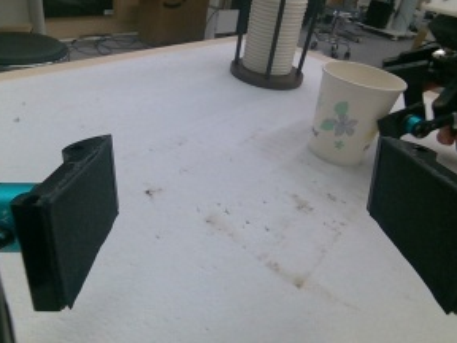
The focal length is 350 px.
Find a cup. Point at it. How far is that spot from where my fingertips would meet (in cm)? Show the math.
Where the fingertips would meet: pixel (242, 175), depth ≈ 11.4 cm
Cup: pixel (360, 89), depth ≈ 28.2 cm
Ahead = object depth − fingertip depth = 28.2 − 11.4 = 16.8 cm
Right of the fingertips ≈ 11.2 cm
Down from the fingertips ≈ -5.9 cm
Straight-line distance = √(ahead² + right² + down²) = √(16.8² + 11.2² + (-5.9)²) = 21.0 cm
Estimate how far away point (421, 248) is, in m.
0.082
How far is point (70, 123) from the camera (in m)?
0.321
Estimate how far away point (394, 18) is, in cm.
429.2
